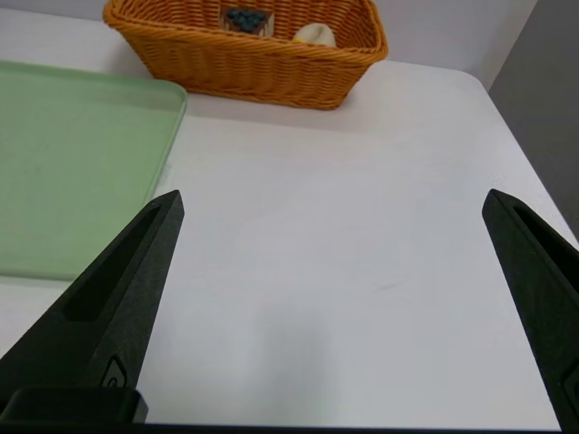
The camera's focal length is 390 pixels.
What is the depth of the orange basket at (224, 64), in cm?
40.1
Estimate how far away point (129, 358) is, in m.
0.080
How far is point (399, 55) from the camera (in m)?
0.580
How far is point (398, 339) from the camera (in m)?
0.282
